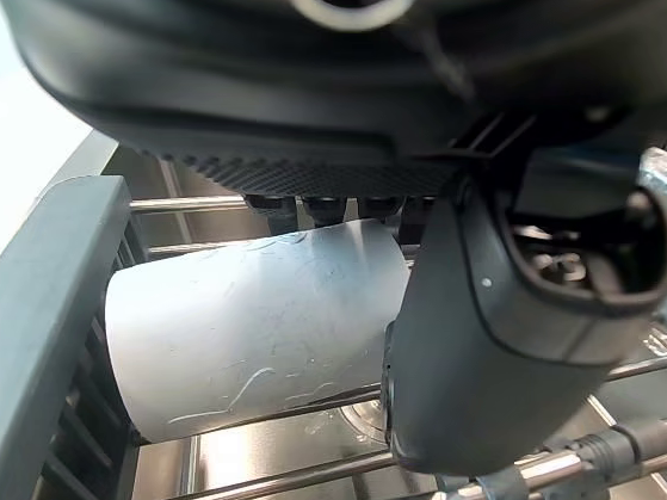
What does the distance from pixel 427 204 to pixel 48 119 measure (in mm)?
387

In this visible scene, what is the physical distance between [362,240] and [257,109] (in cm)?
6.7

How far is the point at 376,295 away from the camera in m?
0.107

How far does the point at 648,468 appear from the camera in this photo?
0.359 ft

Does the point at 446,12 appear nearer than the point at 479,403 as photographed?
Yes

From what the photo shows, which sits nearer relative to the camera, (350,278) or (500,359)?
(500,359)

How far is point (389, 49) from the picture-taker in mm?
43

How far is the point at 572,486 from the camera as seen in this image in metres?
0.107

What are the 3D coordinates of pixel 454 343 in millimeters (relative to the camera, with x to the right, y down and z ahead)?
(20, 16, 58)

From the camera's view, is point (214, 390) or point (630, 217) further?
point (214, 390)

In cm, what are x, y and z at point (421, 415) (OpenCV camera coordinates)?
(1.9, 3.5, 7.3)

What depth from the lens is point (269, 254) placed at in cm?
11.2

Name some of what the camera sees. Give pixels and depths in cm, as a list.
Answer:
- white cup [251,323]: 10.4 cm

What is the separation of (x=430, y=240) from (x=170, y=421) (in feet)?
0.320

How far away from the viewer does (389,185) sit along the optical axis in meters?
0.069

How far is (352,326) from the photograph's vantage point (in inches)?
4.16

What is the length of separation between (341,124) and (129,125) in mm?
30

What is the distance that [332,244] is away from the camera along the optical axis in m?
0.111
